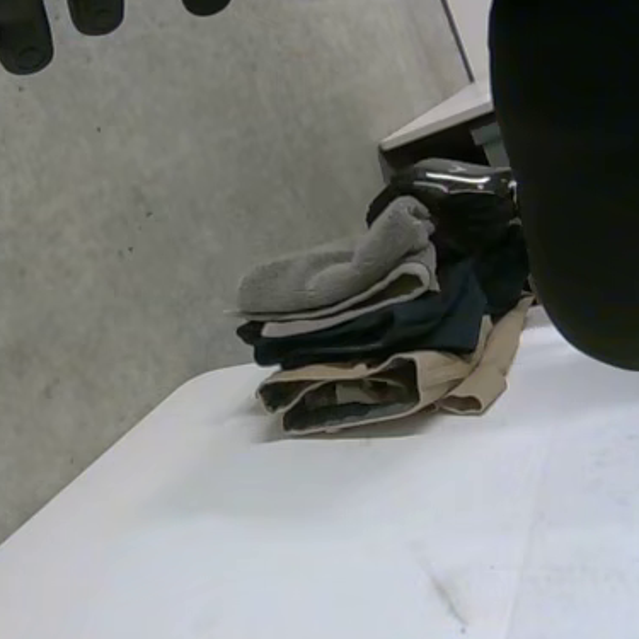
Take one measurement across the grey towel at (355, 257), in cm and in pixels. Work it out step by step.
Real span ≈ 18.1 cm
Edges: (240, 287), (428, 239)
Span in the image = sqrt((428 - 240)^2 + (287 - 239)^2) = 194 px
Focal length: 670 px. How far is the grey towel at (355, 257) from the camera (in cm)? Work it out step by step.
Distance from the camera = focal length * real span / span in the image = 670 * 18.1 / 194 = 62.5 cm
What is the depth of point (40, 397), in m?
0.793
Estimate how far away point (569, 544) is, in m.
0.376
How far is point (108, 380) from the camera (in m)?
0.880
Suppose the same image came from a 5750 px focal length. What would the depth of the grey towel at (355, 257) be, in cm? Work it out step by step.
Distance from the camera = focal length * real span / span in the image = 5750 * 18.1 / 194 = 536.5 cm
